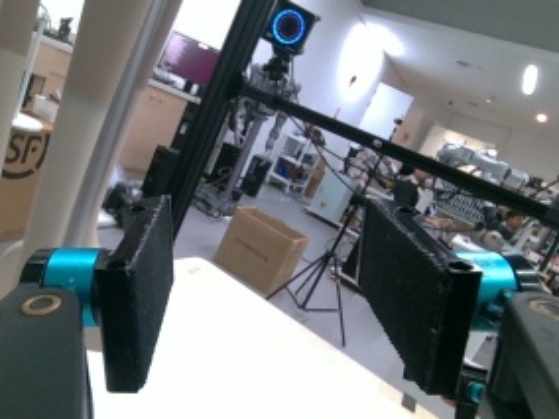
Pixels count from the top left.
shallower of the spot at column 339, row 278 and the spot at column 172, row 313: spot at column 172, row 313
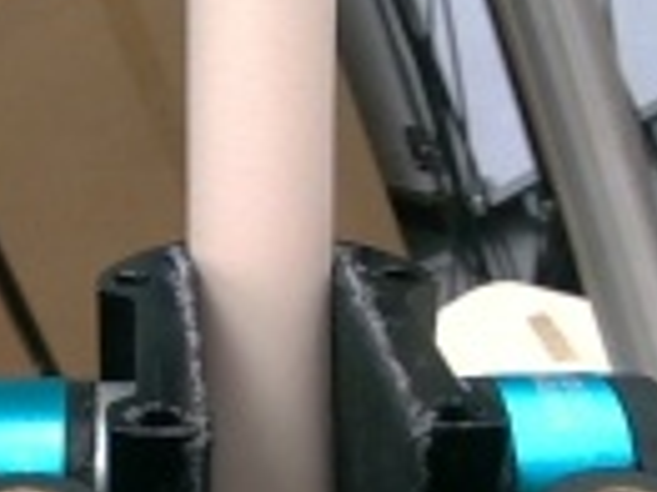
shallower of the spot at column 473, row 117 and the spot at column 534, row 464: spot at column 534, row 464
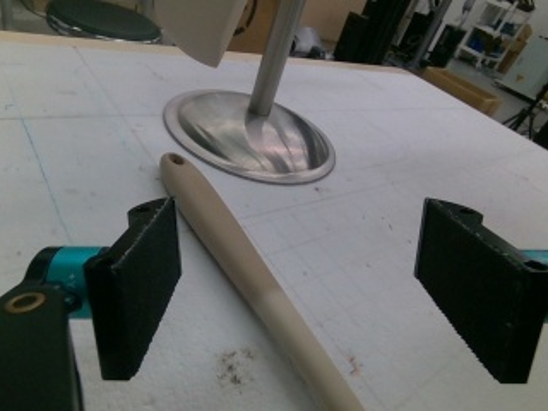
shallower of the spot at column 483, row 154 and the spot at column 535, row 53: spot at column 483, row 154
